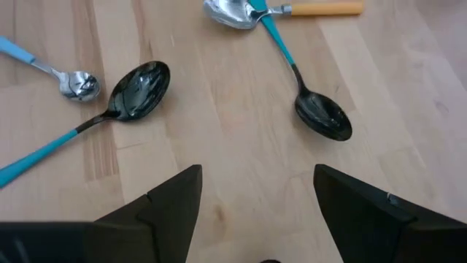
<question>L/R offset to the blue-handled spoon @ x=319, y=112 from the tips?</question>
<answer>6.5 centimeters right.</answer>
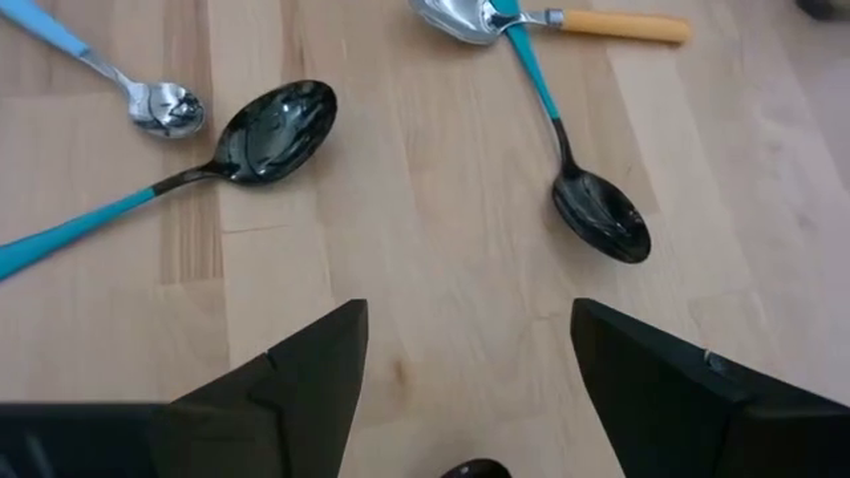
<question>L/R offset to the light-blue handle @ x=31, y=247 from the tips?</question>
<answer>18.0 centimeters left.</answer>
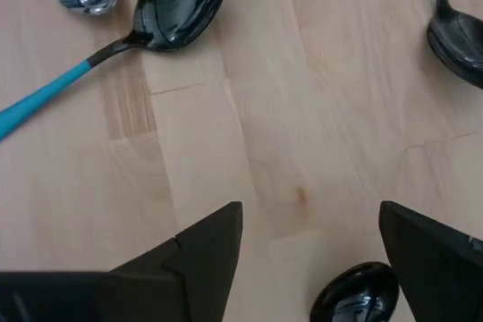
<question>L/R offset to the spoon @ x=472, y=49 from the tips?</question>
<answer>9.1 centimeters right.</answer>
